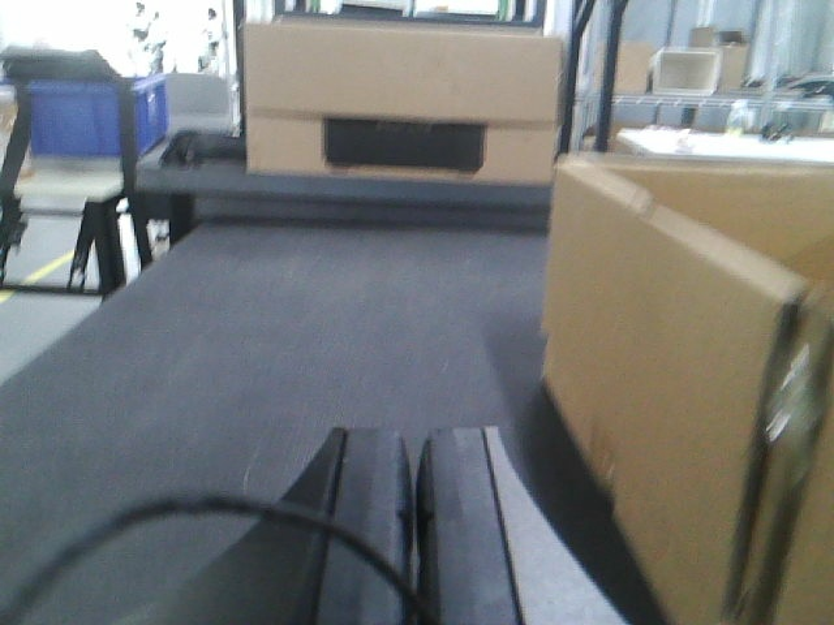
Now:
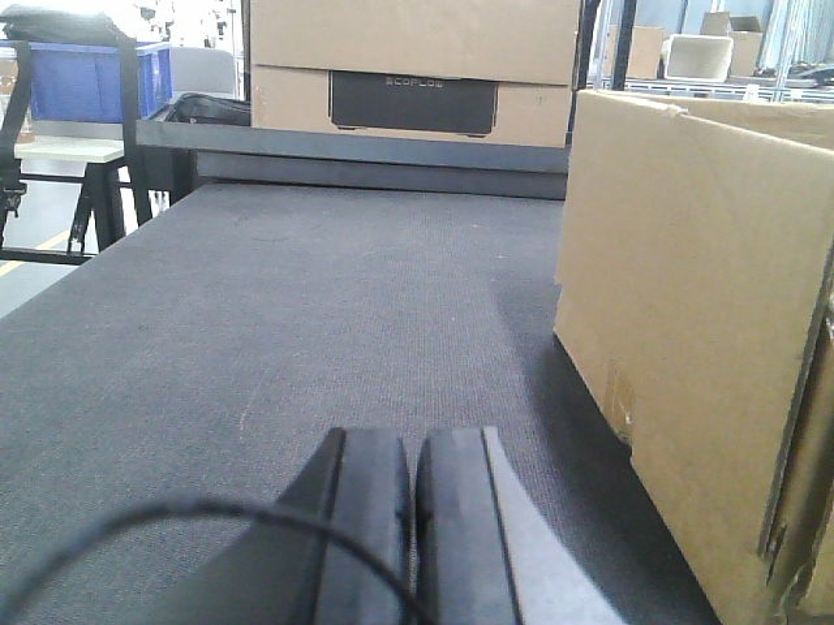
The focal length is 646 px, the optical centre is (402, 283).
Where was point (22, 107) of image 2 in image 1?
[22, 146]
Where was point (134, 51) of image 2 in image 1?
[130, 92]
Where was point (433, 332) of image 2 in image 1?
[427, 380]
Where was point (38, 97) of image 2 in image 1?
[37, 133]
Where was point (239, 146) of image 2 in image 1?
[236, 188]
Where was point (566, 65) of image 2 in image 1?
[550, 105]
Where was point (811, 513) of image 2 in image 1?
[766, 584]
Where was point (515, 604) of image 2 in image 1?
on the gripper
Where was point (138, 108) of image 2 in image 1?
[136, 145]
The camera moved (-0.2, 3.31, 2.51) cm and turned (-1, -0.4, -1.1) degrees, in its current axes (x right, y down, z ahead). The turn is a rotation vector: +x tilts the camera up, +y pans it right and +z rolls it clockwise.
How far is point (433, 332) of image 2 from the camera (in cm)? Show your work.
Match in image 1: (427, 380)
Lens distortion: small
Without the rotation = (427, 380) rotated by (1, 0.4, 1.1) degrees = (430, 369)
Disparity in y = 369 − 332 = 37 px
Pixels from centre = 369 − 283 = 86 px
Depth = (focal length × move down − pixels from centre × move ahead) / disparity = (646 × 3.31 − 86 × 2.51) / 37 = (2138.26 − 215.86) / 37 = 1922.4 / 37 = 52.0 cm
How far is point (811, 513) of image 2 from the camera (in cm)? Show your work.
Match in image 1: (766, 584)
Lens distortion: small
Without the rotation = (766, 584) rotated by (1, 0.4, 1.1) degrees = (763, 578)
Disparity in y = 578 − 513 = 65 px
Pixels from centre = 578 − 283 = 295 px
Depth = (focal length × move down − pixels from centre × move ahead) / disparity = (646 × 3.31 − 295 × 2.51) / 65 = (2138.26 − 740.45) / 65 = 1397.81 / 65 = 21.5 cm
